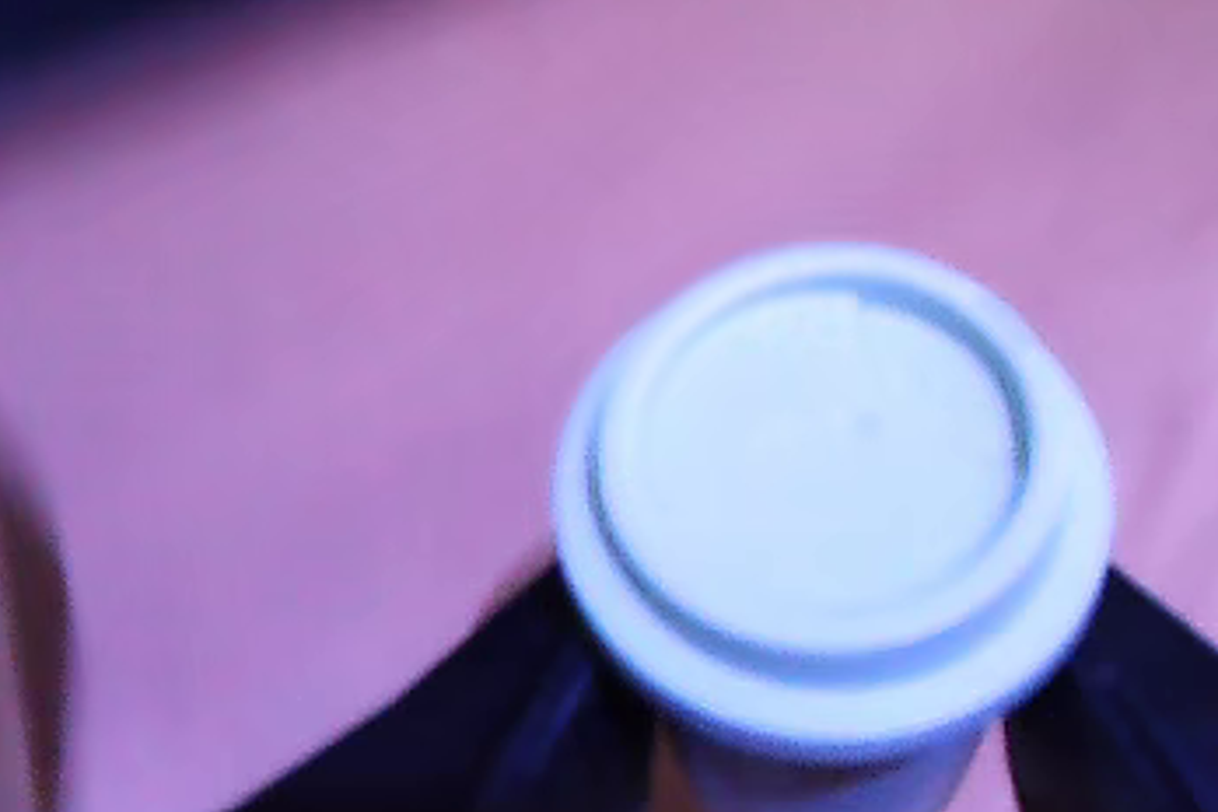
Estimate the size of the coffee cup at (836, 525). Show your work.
Real span ~ 3.4 cm
Edges: (669, 302), (988, 727)
Apparent span = sqrt((988 - 669)**2 + (727 - 302)**2) = 531 px
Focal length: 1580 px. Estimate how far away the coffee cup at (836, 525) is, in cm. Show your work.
Depth = focal length * real span / apparent span = 1580 * 3.4 / 531 = 10.1 cm
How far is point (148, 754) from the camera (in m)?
0.155
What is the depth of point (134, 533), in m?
0.172
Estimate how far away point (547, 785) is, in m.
0.090
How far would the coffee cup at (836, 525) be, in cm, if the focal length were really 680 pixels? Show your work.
Depth = focal length * real span / apparent span = 680 * 3.4 / 531 = 4.4 cm
